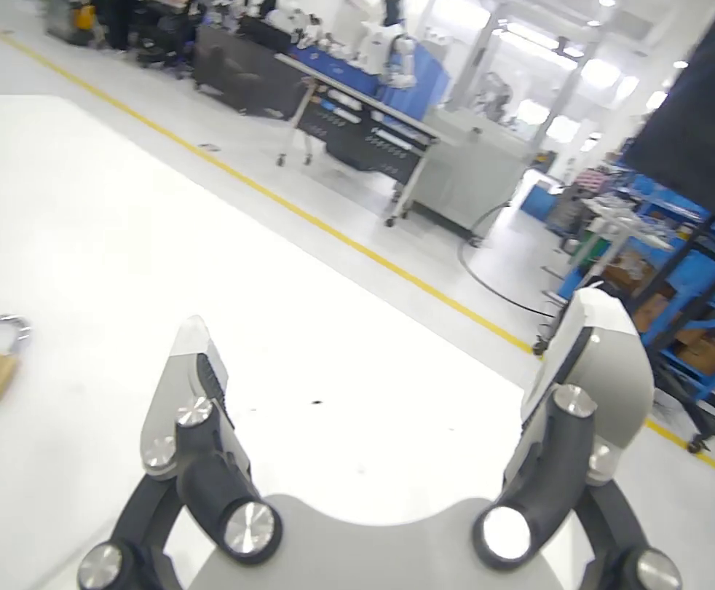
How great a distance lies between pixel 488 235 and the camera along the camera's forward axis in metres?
3.597

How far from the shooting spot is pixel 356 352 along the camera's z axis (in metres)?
0.387

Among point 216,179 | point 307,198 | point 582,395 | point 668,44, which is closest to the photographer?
point 582,395

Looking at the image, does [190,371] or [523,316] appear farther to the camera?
[523,316]

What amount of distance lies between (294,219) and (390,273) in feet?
2.311

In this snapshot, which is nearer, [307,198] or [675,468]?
[675,468]

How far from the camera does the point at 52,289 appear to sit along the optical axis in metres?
0.300

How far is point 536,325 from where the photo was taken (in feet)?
7.710

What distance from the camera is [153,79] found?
3582mm

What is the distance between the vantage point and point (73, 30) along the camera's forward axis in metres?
3.459

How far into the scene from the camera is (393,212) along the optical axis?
285.3 centimetres

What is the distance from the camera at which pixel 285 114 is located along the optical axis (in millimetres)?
4069

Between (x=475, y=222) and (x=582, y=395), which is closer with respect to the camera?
(x=582, y=395)

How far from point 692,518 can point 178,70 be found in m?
5.678

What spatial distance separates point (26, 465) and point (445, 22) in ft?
20.536

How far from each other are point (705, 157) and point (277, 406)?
2.017 meters

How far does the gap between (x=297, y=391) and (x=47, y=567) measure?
0.196 metres

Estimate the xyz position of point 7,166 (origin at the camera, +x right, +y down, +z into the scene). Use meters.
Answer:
(-0.435, -0.160, 0.410)

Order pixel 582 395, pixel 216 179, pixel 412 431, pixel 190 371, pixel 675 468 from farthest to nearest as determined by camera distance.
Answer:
pixel 216 179 > pixel 675 468 > pixel 412 431 > pixel 190 371 > pixel 582 395

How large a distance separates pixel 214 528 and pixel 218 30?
14.994 ft

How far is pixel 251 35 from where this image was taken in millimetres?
3536

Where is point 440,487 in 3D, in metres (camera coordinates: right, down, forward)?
(0.073, 0.165, 0.292)

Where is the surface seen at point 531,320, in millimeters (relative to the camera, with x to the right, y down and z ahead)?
(1229, 180, 2372)
